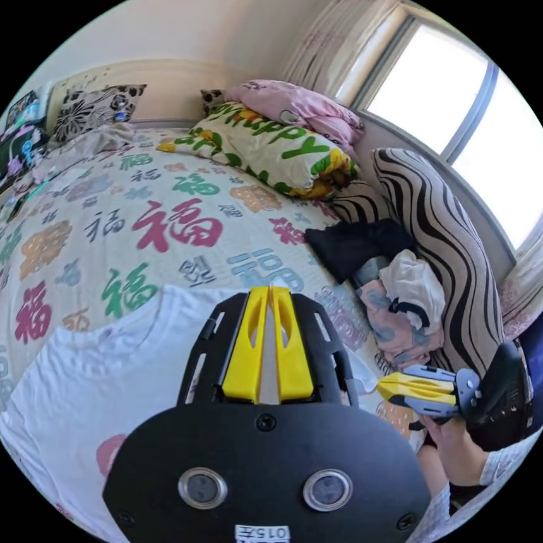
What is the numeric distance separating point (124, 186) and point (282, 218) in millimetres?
570

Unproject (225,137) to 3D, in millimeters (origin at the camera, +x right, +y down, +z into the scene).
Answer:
(-237, -693, 756)

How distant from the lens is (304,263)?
0.49m

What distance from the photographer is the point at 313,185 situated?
74.9cm

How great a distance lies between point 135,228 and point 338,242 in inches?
23.32

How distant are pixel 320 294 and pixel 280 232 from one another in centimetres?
23.1

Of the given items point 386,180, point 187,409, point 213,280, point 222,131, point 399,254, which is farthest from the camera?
point 222,131

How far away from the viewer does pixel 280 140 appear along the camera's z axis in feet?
2.22

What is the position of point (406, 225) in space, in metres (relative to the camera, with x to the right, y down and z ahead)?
(0.488, -0.175, 0.522)

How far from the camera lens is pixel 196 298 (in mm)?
309

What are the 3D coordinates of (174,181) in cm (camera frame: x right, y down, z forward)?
(-34.0, -32.3, 53.1)

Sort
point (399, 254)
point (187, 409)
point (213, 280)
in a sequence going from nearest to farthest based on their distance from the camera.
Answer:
point (187, 409)
point (213, 280)
point (399, 254)

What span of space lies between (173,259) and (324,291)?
37.0 cm

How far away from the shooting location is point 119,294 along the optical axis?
0.25 meters

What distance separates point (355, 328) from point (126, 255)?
1.850 feet

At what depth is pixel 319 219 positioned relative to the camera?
2.378 ft

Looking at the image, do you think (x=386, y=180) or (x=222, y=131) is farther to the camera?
(x=222, y=131)

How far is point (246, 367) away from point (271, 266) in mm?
371

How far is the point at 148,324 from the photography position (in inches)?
9.60

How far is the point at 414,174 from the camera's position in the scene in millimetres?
492

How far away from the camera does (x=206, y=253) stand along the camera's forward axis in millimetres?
383

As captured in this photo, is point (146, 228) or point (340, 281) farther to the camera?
point (340, 281)

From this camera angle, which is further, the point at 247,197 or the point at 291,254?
the point at 247,197
